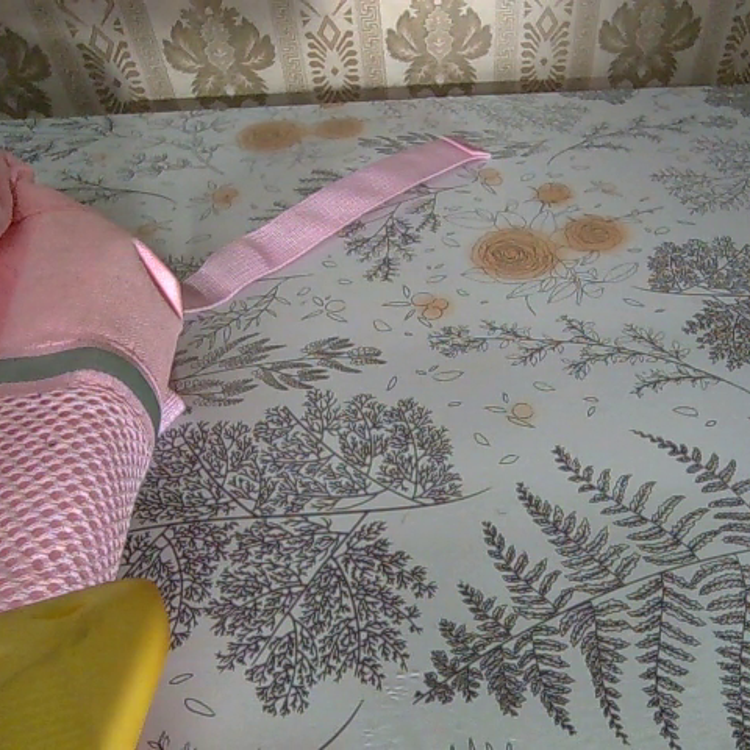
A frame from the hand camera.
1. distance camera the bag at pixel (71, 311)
6.8 inches
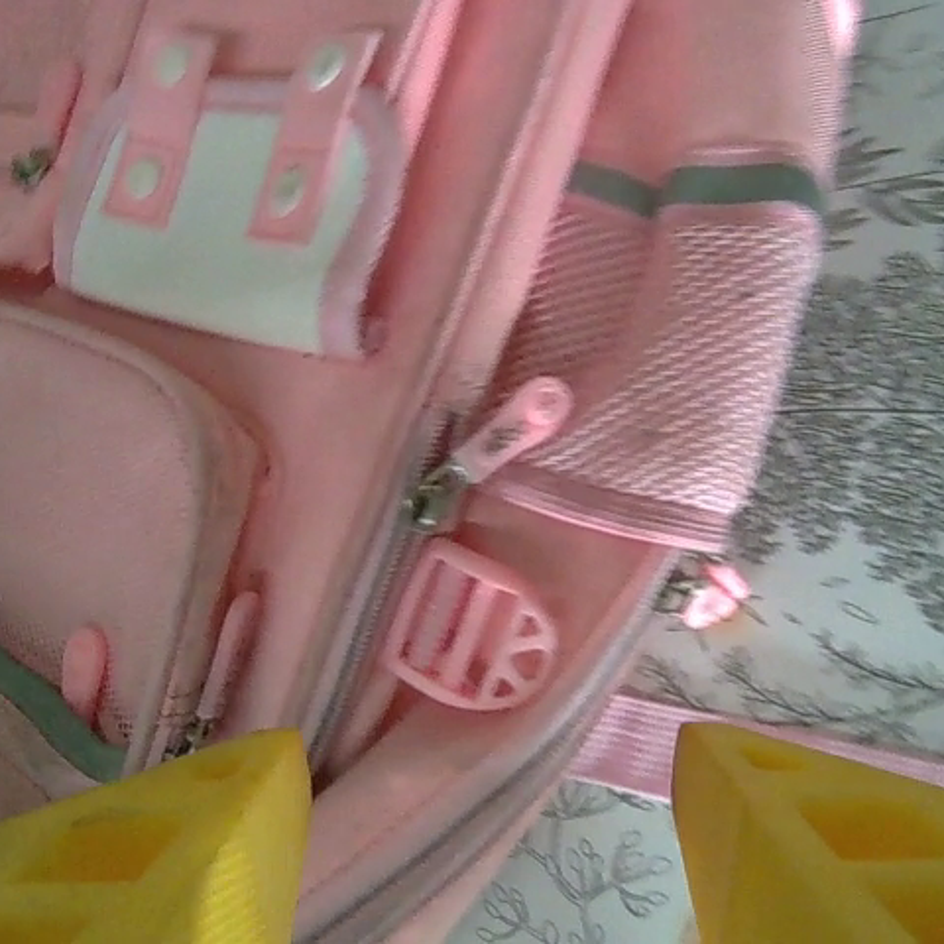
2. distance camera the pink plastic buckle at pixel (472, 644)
6.7 inches
